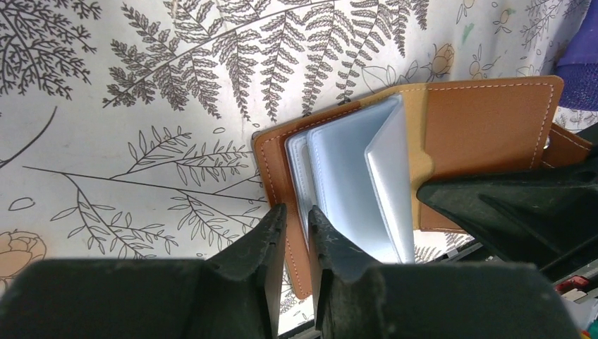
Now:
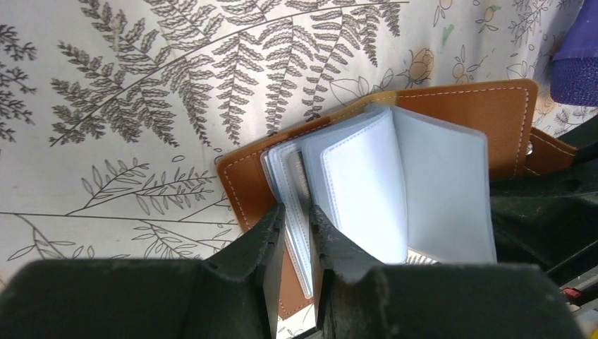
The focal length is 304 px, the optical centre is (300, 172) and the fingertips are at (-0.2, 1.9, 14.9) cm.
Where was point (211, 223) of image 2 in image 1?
[243, 199]
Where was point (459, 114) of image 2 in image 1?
[484, 107]
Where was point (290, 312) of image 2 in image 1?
[306, 293]
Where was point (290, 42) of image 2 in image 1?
[331, 25]
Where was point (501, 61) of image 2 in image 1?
[512, 62]
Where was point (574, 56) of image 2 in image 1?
[578, 61]
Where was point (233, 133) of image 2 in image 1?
[272, 110]
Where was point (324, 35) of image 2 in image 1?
[361, 22]
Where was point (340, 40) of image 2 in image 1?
[375, 28]
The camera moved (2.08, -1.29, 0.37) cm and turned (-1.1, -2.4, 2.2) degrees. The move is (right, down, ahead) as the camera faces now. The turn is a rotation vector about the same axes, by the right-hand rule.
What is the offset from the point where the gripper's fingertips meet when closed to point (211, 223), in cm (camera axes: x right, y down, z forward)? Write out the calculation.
Same point in image 1: (243, 199)
Lens distortion: small
With the camera's turn undone = (243, 199) rotated by (1.1, 2.4, -2.2) degrees = (257, 195)
Disparity in x = 257 - 211 = 46 px
Pixels from centre = 257 - 300 = -43 px
Depth = (focal length × move right - pixels from centre × move ahead) / disparity = (304 × 2.08 - (-43) × 0.37) / 46 = (632.32 - (-15.91)) / 46 = 648.23 / 46 = 14.1 cm
Right of the camera = (x - centre x) × depth / focal length = (211 - 300) × 14.1 / 304 = -4.1 cm
Down from the camera = (y - centre y) × depth / focal length = (223 - 172) × 14.1 / 304 = 2.4 cm
From the fingertips = (right, down, depth) - fingertips = (-4.1, 2.4, 14.1) - (-0.2, 1.9, 14.9) = (-3.9, 0.5, -0.8) cm
Would closing now pinch that exact spot? maybe
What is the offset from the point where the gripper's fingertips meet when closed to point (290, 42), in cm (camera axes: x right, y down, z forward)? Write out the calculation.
Same point in image 1: (331, 25)
Lens distortion: small
With the camera's turn undone = (331, 25) rotated by (1.1, 2.4, -2.2) degrees = (338, 16)
Disparity in x = 338 - 290 = 48 px
Pixels from centre = 338 - 300 = 38 px
Depth = (focal length × move right - pixels from centre × move ahead) / disparity = (304 × 2.08 - 38 × 0.37) / 48 = (632.32 - 14.06) / 48 = 618.26 / 48 = 12.9 cm
Right of the camera = (x - centre x) × depth / focal length = (290 - 300) × 12.9 / 304 = -0.4 cm
Down from the camera = (y - centre y) × depth / focal length = (42 - 172) × 12.9 / 304 = -5.5 cm
From the fingertips = (right, down, depth) - fingertips = (-0.4, -5.5, 12.9) - (-0.2, 1.9, 14.9) = (-0.2, -7.4, -2.0) cm
Would closing now pinch that exact spot? no
